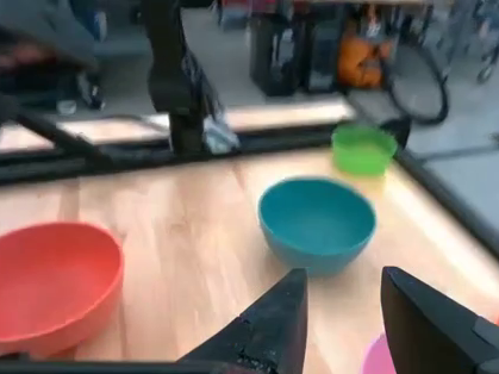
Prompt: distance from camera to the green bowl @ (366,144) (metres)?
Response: 0.724 metres.

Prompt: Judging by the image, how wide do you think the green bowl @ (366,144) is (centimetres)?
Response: 11.7 centimetres.

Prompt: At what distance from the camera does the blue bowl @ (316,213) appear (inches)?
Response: 21.2 inches.

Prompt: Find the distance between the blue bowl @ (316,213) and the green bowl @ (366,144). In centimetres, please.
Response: 24.7 centimetres.

